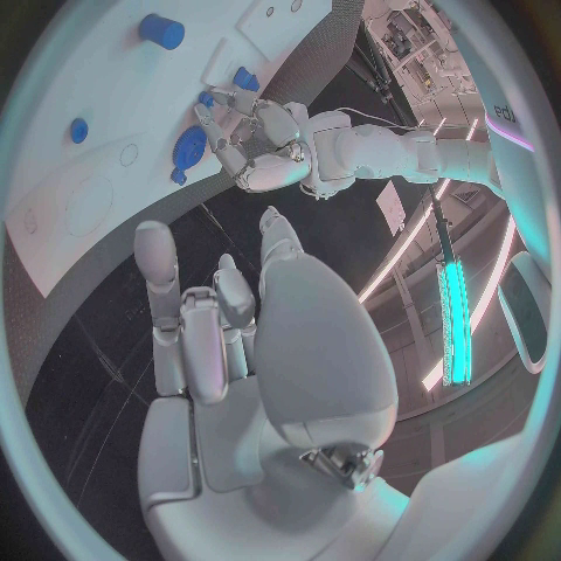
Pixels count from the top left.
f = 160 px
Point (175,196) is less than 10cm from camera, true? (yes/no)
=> no
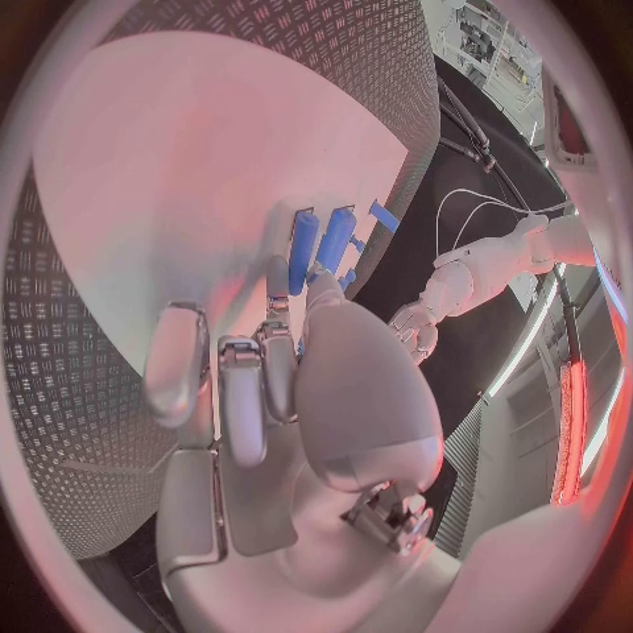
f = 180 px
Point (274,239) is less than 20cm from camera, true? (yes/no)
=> yes
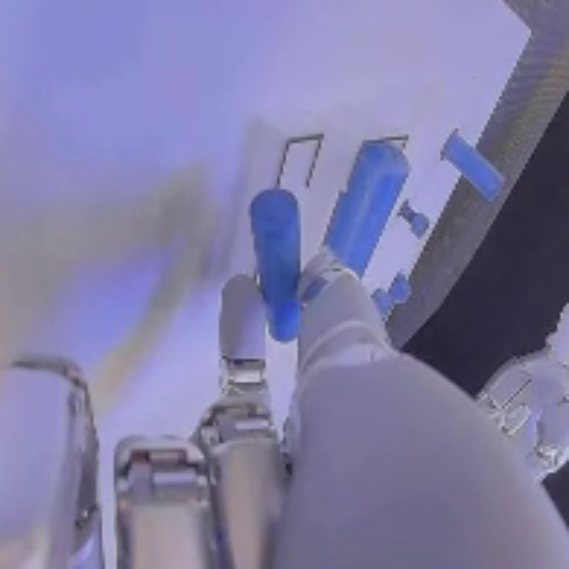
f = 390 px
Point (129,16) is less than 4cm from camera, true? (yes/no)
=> no
